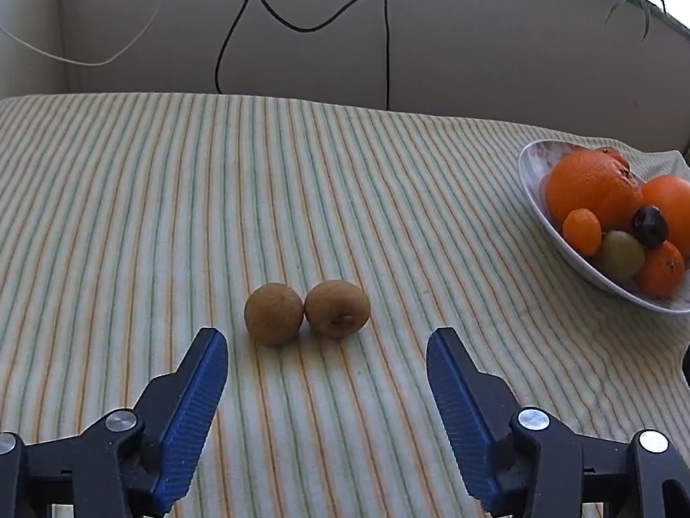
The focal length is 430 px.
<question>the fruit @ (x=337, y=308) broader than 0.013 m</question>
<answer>yep</answer>
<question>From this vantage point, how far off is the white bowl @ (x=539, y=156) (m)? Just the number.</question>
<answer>0.293</answer>
